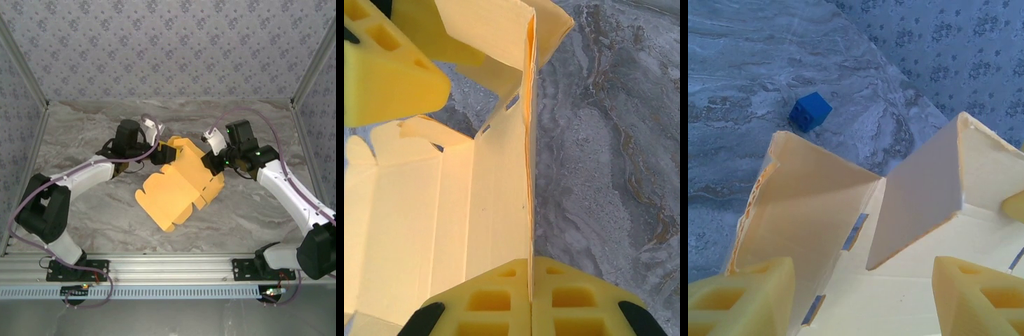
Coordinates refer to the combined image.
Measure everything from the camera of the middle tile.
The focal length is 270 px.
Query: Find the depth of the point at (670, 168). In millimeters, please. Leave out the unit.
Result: 275
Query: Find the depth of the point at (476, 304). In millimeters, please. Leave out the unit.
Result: 72
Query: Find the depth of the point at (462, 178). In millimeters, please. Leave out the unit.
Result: 273
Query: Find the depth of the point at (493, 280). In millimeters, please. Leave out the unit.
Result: 76
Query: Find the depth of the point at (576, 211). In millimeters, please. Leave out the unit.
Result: 280
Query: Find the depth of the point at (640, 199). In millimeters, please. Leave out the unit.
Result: 271
